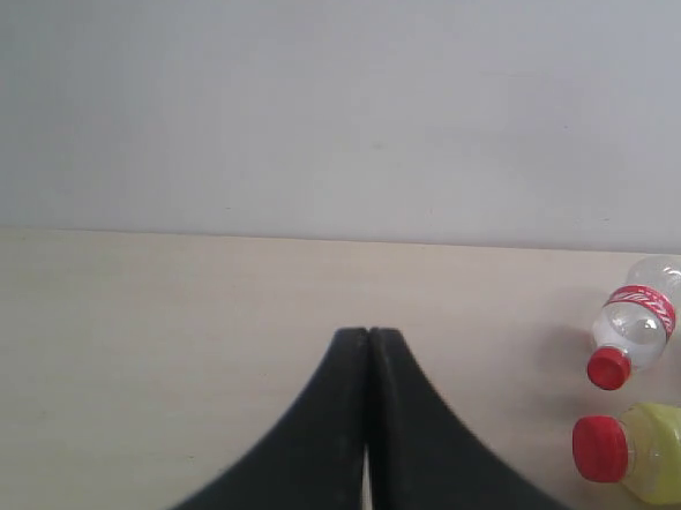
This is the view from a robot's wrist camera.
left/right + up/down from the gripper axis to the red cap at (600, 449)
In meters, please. 0.149 to the right and 0.198 down
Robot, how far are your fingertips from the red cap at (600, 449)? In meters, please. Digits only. 0.315
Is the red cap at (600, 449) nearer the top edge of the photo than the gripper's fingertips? no
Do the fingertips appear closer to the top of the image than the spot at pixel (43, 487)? yes
